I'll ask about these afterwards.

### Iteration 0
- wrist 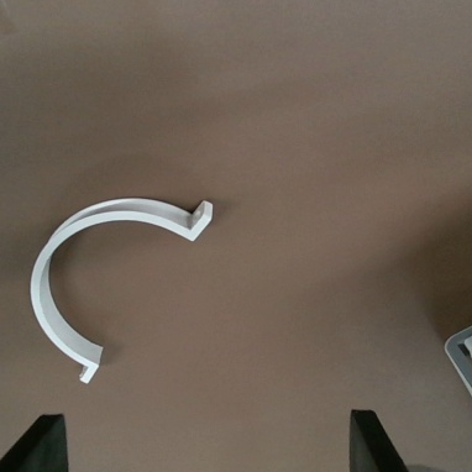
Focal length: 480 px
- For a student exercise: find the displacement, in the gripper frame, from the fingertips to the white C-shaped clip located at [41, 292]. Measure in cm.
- Left by 15.1 centimeters; up by 0.1 centimeters; forward by 22.0 centimeters

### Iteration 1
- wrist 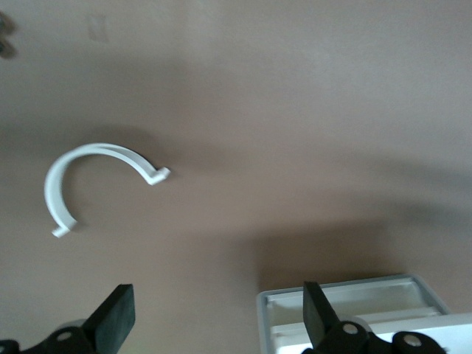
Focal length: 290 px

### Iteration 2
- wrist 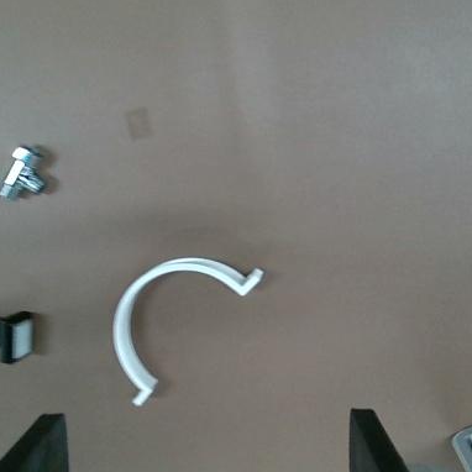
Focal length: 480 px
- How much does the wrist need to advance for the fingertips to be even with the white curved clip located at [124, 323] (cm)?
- 33.9 centimeters
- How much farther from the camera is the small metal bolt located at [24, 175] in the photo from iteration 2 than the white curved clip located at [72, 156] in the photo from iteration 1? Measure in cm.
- 10.1 centimeters
